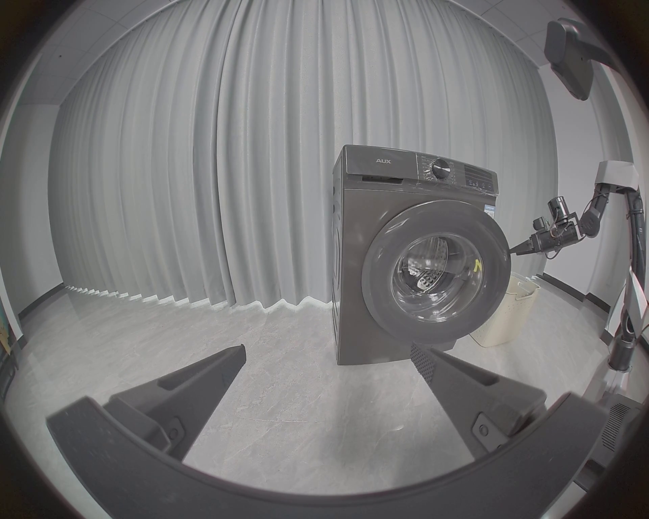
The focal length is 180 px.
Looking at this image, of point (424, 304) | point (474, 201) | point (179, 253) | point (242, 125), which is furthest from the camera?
point (179, 253)

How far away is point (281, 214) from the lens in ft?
3.190

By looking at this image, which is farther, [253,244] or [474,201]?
[253,244]

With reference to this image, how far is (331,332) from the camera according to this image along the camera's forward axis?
0.922 m

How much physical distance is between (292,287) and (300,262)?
17.5 cm

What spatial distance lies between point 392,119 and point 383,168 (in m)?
0.687

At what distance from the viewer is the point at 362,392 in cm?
57.6

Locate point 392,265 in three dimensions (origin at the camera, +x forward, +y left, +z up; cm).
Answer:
(51.7, -21.2, -2.0)

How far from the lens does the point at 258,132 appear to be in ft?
2.655

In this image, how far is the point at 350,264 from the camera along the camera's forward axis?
536 mm

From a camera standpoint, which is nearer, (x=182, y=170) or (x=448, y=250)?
(x=448, y=250)

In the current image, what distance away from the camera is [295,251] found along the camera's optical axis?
3.484ft

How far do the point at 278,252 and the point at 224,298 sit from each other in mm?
525

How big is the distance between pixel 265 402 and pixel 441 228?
0.885 m

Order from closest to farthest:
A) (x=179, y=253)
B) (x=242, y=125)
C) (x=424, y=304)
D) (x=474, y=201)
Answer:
(x=474, y=201), (x=424, y=304), (x=242, y=125), (x=179, y=253)

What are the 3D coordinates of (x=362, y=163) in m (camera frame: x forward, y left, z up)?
(0.432, -0.106, 0.257)

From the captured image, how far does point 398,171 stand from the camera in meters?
0.435

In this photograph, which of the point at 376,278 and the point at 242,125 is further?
the point at 242,125

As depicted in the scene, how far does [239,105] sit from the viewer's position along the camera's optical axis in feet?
2.443

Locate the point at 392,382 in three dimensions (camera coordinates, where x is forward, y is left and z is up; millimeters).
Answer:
(607, -290, -513)

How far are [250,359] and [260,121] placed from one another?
4.087ft

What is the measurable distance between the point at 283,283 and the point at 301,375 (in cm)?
60.9

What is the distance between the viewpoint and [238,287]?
107.9 cm
